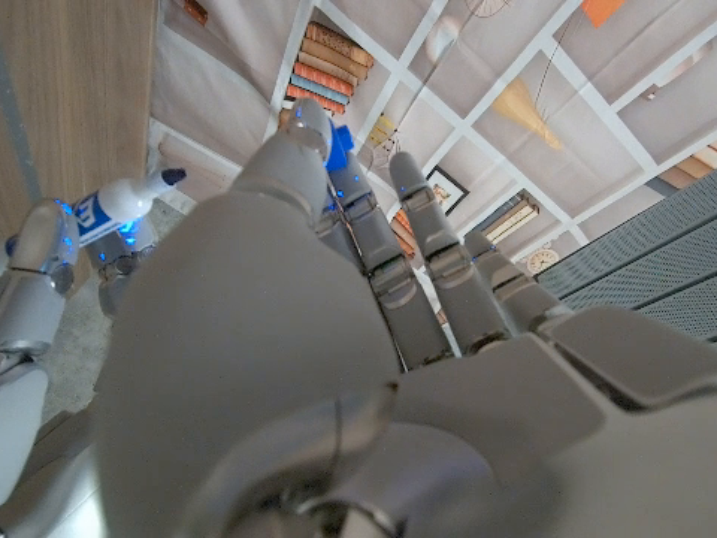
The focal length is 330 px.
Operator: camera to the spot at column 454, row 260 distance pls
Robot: 0.128 metres
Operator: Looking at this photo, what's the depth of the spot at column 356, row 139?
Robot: 0.637 metres
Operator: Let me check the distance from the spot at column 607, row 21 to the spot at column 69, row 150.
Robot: 0.747 metres
